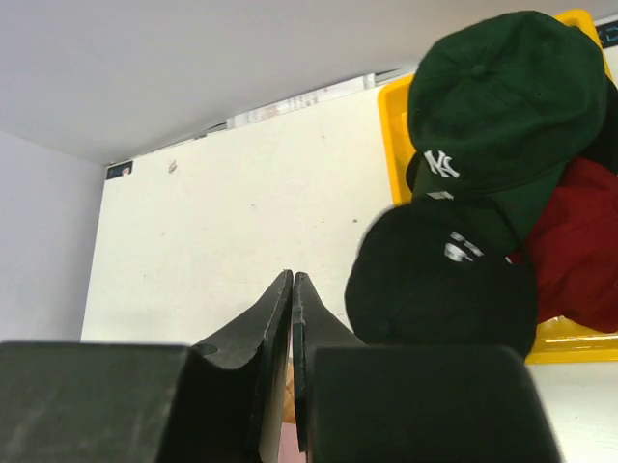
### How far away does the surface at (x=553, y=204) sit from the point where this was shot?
353 mm

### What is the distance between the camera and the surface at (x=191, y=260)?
745 mm

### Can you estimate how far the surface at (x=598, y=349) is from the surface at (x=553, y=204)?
145 mm

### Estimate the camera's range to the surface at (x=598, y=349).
356 mm

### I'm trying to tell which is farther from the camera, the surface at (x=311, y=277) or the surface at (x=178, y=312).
The surface at (x=178, y=312)

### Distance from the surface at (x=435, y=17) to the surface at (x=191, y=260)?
580 mm

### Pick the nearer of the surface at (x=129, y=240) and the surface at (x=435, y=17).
The surface at (x=435, y=17)

